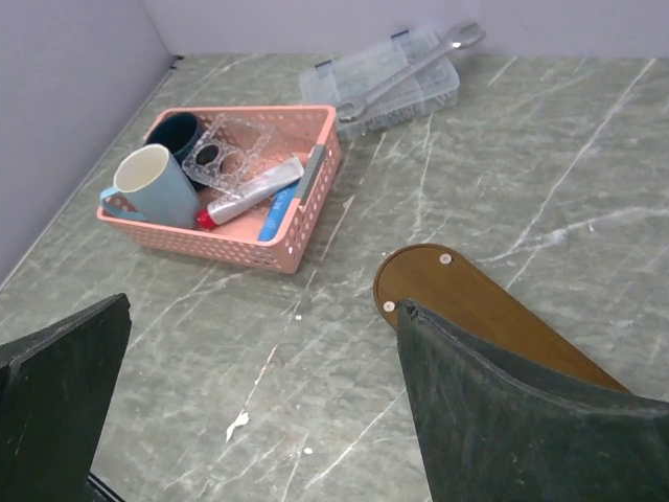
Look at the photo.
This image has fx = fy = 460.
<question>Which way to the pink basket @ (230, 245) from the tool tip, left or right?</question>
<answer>Left.</answer>
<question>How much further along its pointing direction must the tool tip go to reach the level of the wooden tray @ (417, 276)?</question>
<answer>19.6 centimeters.</answer>
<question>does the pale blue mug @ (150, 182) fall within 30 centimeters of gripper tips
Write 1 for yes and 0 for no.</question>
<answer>0</answer>
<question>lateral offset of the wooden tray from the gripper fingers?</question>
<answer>Right by 14.9 centimeters.</answer>
